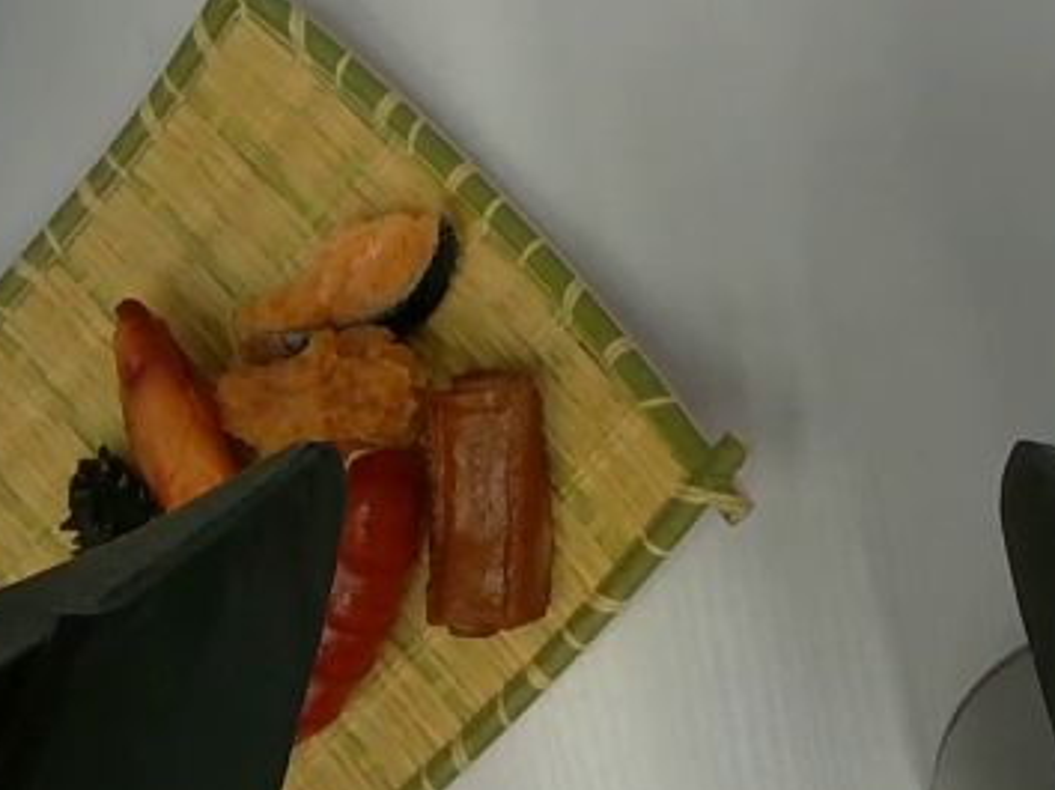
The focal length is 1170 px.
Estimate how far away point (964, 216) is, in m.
0.310
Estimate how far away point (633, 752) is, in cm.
32.8
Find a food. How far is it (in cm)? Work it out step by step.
Pixel: (487, 588)
Endpoints: (488, 374), (488, 633)
Apparent size = 633 - 374 = 259 px
Physical size: about 7.1 cm
Depth = focal length * physical size / apparent size = 1170 * 7.1 / 259 = 32.1 cm
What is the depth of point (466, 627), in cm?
32.2
